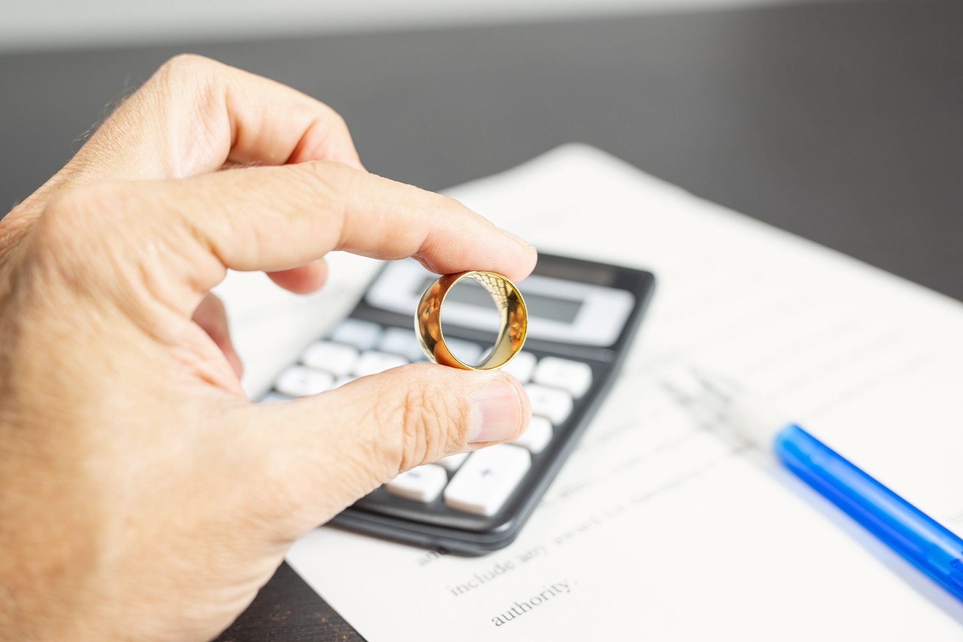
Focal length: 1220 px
[request] If you stretched a string from the white calculator key at [487, 479] straight to the gold ring at [505, 313], how long would it be (centimeters)?
[reply] 3.5 cm
[request] Is pixel [119, 396] or the gold ring the nearer one?
[reply] Pixel [119, 396]
[request] Now determine: pixel [573, 275] or the white calculator key at [487, 479], which is farther from the camera?
[reply] Pixel [573, 275]
[request] Estimate the real-world distance between pixel [738, 341] and the calculator at [544, 367]. Give it in centimeters.
[reply] 5.5 cm
